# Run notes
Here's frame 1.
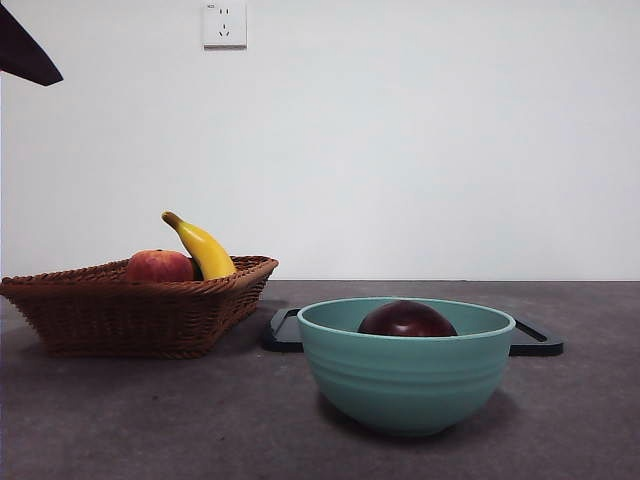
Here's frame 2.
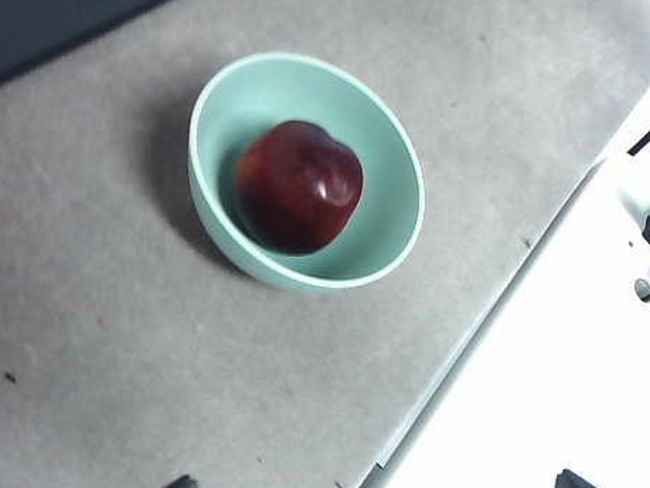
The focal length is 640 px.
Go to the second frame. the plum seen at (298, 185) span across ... 6 cm
